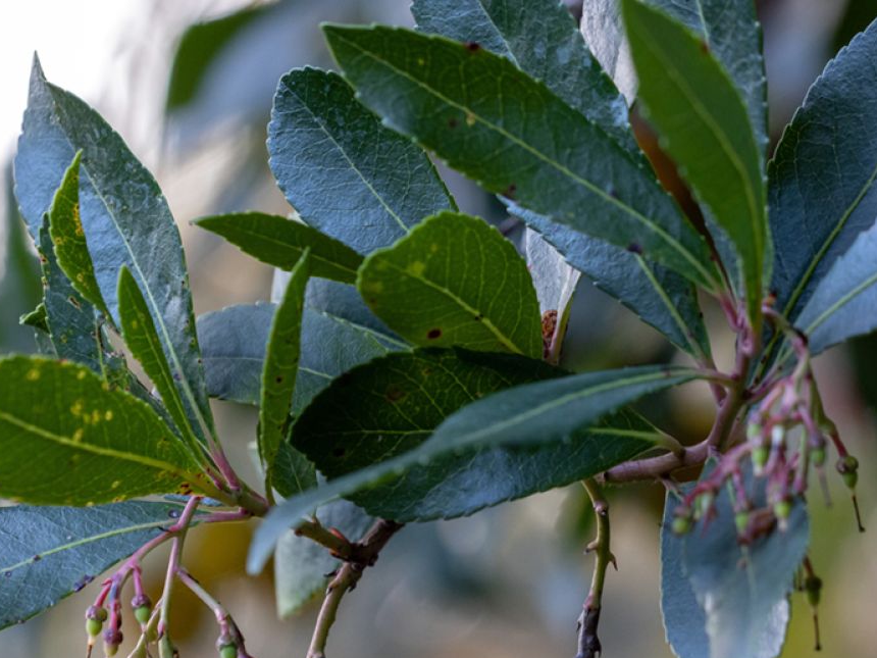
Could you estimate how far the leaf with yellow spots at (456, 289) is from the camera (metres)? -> 0.241
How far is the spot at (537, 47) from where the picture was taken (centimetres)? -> 24.9
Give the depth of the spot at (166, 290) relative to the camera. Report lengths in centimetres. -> 26.0
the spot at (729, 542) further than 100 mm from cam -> yes
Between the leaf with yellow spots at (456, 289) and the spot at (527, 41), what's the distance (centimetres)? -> 3.6
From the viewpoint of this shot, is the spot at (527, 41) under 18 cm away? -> no
